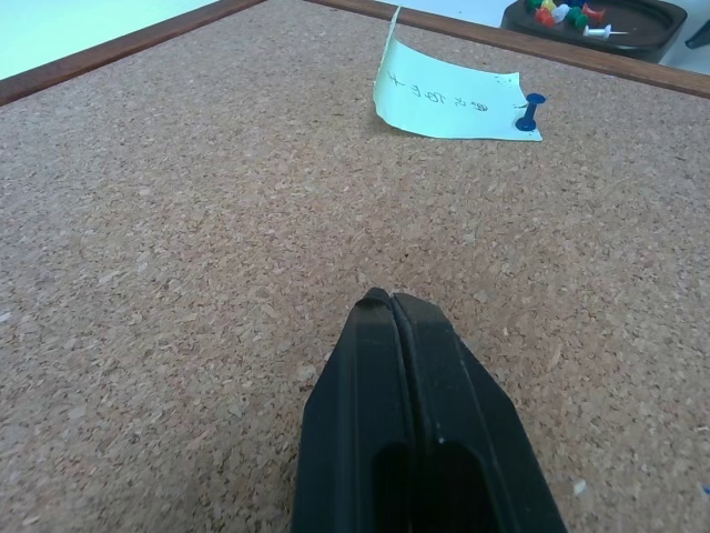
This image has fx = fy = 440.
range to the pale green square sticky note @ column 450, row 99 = 7.2 in
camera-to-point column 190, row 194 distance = 5.5 in
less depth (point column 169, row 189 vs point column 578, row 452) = Point column 578, row 452
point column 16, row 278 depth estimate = 4.6 in
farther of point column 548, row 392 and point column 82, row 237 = Point column 82, row 237
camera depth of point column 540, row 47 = 8.6 in
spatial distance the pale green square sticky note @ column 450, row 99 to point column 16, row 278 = 6.5 in
